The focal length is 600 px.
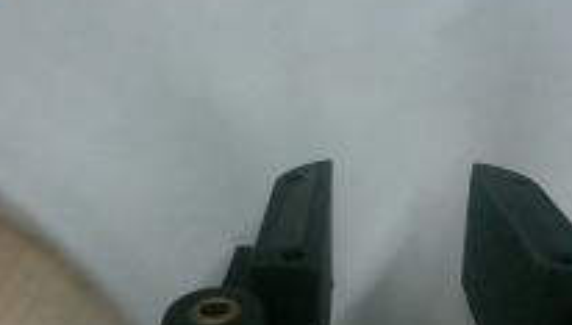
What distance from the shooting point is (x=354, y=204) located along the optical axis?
0.429 feet

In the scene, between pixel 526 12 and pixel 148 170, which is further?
pixel 526 12

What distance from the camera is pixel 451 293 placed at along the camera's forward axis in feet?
0.37

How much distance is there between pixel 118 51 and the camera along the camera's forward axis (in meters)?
0.17

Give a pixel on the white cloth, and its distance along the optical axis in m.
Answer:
(379,12), 0.170 m

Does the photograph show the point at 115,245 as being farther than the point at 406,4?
No

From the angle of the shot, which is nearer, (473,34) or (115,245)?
(115,245)

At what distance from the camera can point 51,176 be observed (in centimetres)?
13.9

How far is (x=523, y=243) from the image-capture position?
74 millimetres

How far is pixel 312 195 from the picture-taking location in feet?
0.30

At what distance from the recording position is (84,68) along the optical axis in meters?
0.17

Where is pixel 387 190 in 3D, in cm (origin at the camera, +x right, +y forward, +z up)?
(2.3, 13.3, -0.6)

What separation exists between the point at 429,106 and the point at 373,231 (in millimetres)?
43

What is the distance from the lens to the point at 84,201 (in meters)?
0.13

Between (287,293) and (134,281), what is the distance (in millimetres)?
63

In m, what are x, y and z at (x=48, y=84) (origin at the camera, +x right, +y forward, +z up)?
(-0.061, 0.161, 0.020)

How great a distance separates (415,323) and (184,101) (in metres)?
0.08

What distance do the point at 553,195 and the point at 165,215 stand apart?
85 millimetres
